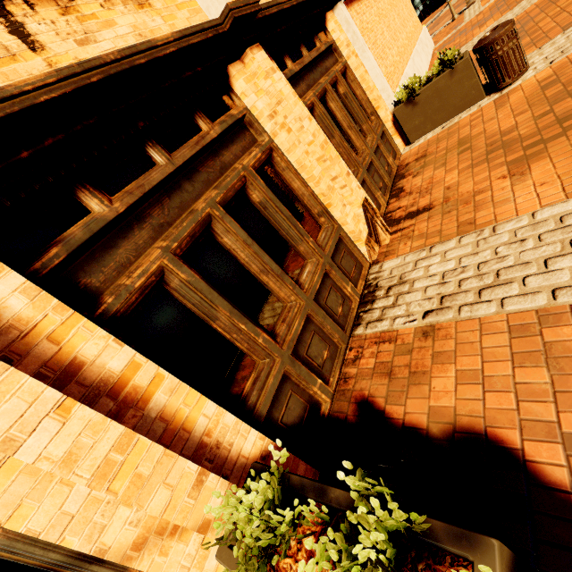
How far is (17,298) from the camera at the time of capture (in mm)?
1531

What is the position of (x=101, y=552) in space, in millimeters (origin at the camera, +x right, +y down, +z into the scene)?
(-971, 1404, 1505)

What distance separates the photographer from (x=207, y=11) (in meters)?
3.10

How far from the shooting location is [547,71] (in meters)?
4.69

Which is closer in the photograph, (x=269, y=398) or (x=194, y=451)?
(x=194, y=451)

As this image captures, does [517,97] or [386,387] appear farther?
[517,97]

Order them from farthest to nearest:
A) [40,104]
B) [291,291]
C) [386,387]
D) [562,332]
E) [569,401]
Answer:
[291,291] > [386,387] > [562,332] > [569,401] > [40,104]

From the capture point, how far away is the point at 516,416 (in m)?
1.92

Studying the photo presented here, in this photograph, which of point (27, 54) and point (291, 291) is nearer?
point (27, 54)

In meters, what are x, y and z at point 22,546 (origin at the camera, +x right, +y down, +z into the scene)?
(-1.33, 1.32, 1.44)

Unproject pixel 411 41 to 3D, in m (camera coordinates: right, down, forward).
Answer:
(4.54, -8.83, 10.34)

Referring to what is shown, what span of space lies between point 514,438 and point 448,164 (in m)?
4.44

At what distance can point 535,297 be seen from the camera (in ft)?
7.64

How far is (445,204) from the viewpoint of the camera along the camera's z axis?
13.5 feet

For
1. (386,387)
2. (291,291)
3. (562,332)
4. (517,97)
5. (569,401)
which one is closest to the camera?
(569,401)

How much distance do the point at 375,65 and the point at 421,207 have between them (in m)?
3.94

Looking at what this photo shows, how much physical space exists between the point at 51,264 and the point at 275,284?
6.17 feet

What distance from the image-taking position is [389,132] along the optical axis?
6547mm

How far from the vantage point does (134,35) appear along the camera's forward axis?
2.44m

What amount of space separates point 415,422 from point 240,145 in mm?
3283

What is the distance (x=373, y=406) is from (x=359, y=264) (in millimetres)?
2218

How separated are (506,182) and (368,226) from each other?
5.62 feet

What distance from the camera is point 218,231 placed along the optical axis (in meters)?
2.77
